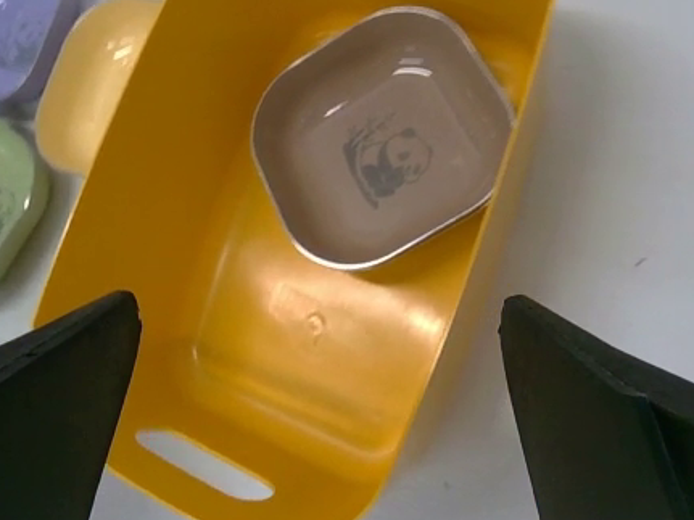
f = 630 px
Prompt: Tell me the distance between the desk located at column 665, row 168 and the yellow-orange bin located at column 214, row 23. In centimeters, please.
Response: 27.3 cm

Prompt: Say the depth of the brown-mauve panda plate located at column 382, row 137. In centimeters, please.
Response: 38.5 cm

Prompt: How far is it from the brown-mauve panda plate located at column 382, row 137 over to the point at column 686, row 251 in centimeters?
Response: 18.1 cm

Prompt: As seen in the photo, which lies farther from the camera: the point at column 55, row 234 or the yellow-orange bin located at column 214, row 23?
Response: The point at column 55, row 234

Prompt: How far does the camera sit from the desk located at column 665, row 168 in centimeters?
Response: 34.7 cm

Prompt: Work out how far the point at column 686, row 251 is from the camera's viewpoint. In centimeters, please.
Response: 33.5 cm

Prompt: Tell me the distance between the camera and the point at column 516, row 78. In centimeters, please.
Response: 37.7 cm

